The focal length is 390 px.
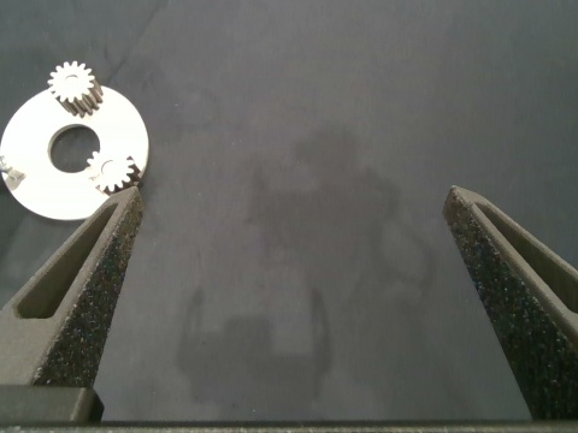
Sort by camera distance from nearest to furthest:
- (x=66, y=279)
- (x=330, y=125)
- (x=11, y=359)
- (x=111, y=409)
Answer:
(x=11, y=359), (x=66, y=279), (x=111, y=409), (x=330, y=125)

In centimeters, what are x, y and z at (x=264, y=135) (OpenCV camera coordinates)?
(-2.5, -8.0, 38.2)

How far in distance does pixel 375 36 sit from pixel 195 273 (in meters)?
0.31

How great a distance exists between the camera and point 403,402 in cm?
34.1

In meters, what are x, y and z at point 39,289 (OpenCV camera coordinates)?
(-0.054, 0.016, 0.079)

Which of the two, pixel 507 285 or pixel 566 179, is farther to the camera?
pixel 566 179

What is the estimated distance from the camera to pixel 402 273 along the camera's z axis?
14.43 inches

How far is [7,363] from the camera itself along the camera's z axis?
63 mm

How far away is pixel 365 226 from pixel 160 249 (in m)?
0.19

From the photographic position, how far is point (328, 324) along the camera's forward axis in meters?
0.35

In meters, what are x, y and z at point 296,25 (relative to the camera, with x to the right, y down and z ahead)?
(0.008, -0.202, 0.414)

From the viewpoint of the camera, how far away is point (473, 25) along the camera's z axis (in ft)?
1.44

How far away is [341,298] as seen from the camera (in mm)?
355

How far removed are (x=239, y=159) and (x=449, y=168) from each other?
0.676 feet

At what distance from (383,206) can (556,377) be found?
11.96 inches

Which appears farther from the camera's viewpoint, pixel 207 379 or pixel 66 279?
pixel 207 379

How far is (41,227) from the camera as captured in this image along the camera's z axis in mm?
339

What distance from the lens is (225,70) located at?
0.39 m

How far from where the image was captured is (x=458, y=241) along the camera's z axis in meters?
0.12

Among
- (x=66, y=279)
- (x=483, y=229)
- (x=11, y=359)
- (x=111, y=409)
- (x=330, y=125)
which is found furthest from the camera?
(x=330, y=125)

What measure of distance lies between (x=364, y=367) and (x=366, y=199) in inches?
5.98

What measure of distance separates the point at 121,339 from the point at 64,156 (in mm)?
180

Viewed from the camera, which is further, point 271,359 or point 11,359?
point 271,359
